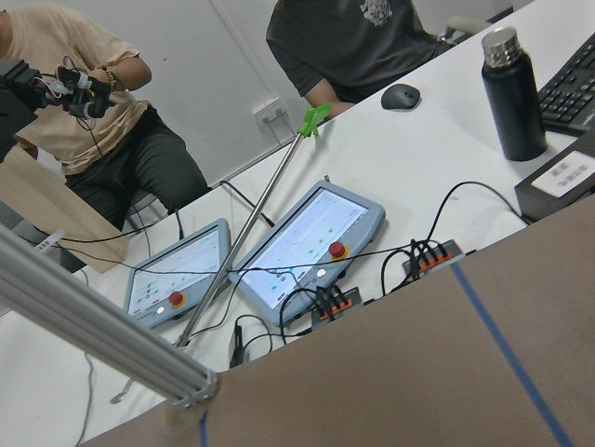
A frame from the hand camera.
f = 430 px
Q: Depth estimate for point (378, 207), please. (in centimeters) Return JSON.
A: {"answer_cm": 80}
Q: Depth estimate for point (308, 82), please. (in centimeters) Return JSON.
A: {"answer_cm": 132}
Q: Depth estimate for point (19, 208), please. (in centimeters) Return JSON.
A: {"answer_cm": 108}
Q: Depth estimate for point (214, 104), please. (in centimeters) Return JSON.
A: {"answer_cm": 233}
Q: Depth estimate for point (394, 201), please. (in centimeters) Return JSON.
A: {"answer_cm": 84}
